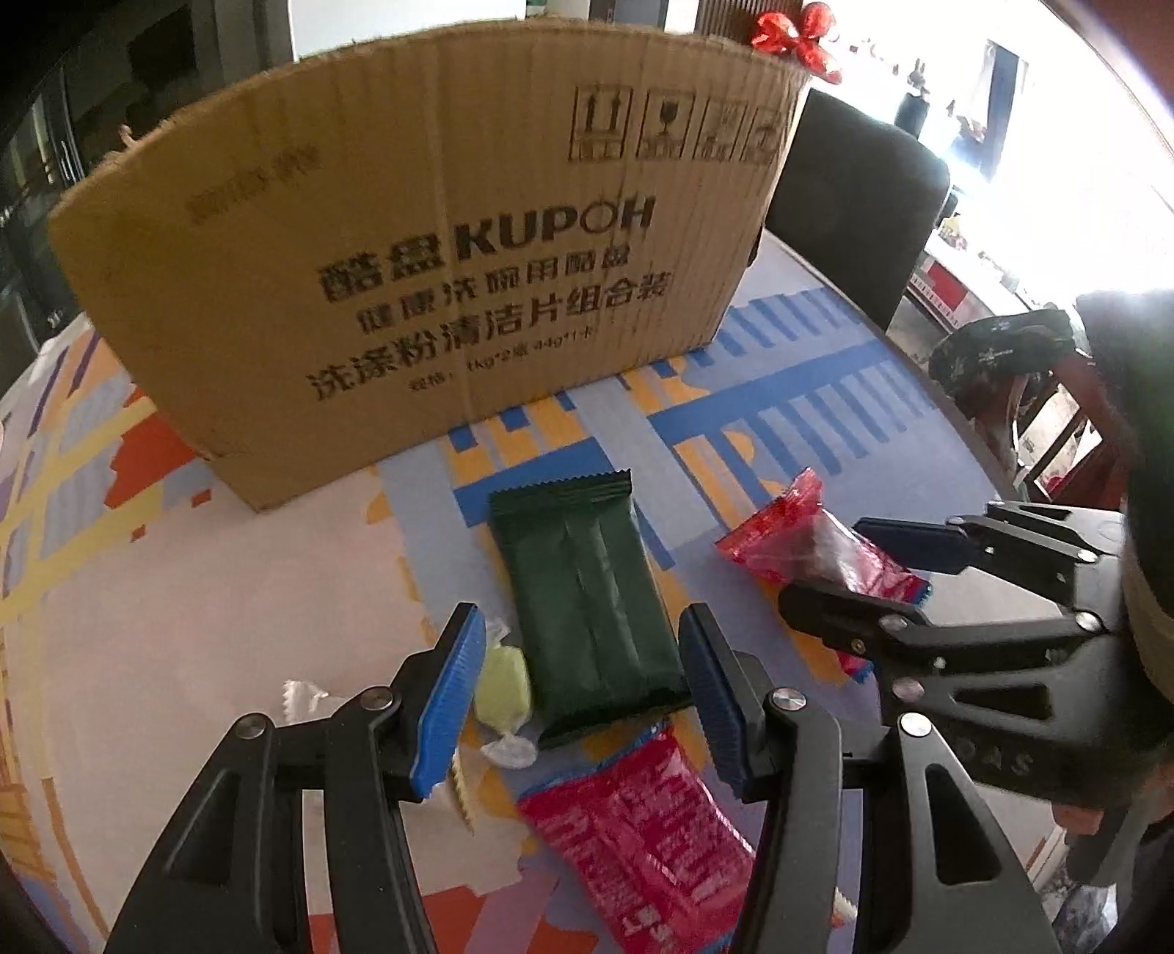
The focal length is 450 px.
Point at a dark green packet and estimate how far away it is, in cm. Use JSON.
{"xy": [596, 630], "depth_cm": 13.8}
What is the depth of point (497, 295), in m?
0.130
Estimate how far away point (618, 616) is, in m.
0.141
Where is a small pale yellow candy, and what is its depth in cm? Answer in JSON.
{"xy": [503, 704], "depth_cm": 12.6}
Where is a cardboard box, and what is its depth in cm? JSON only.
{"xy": [368, 249], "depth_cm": 9.4}
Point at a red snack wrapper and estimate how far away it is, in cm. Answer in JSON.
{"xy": [662, 866], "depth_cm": 9.6}
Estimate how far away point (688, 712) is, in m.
0.137
